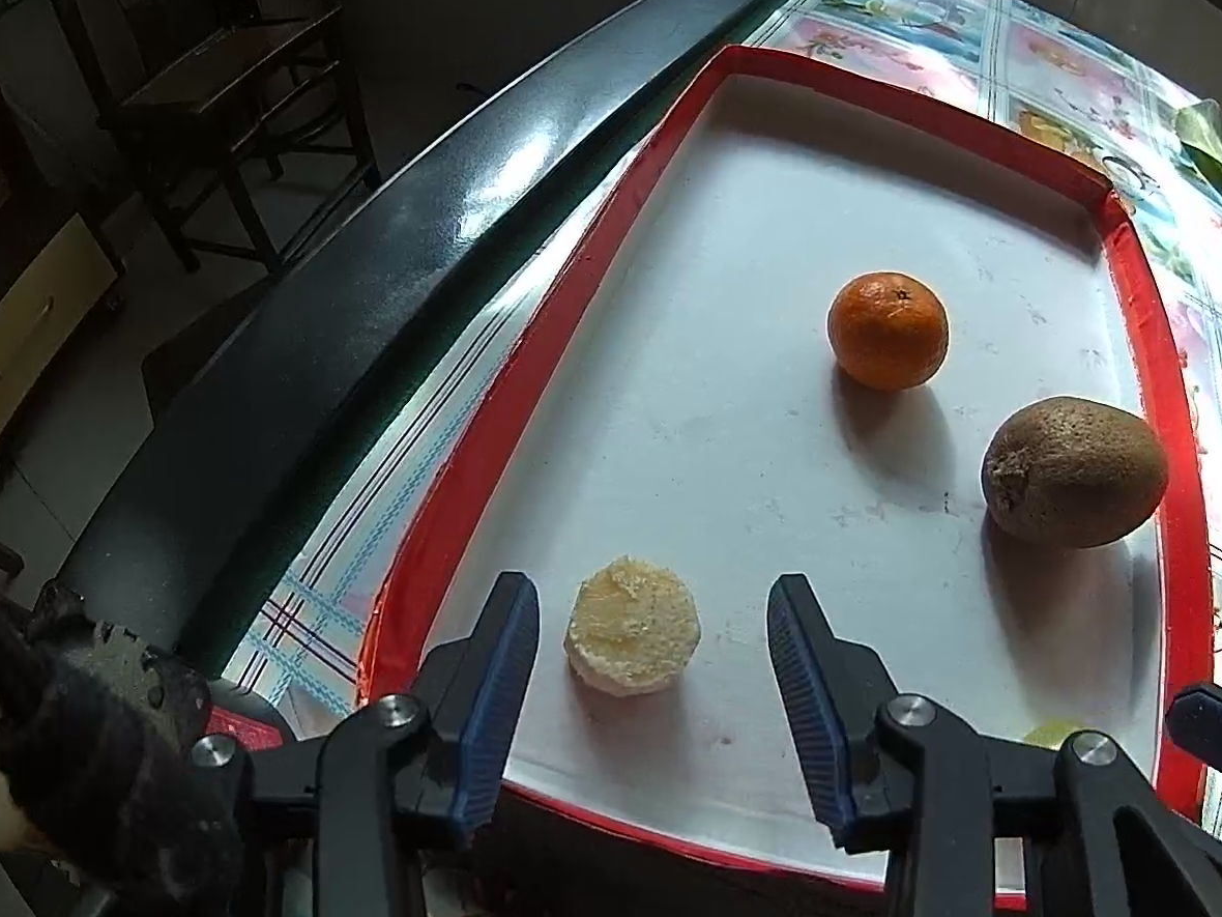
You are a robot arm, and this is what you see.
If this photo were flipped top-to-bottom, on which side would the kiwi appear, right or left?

Right

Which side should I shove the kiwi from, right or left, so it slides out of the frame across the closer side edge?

Left

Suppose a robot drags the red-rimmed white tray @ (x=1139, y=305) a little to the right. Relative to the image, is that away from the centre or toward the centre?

Away from the centre

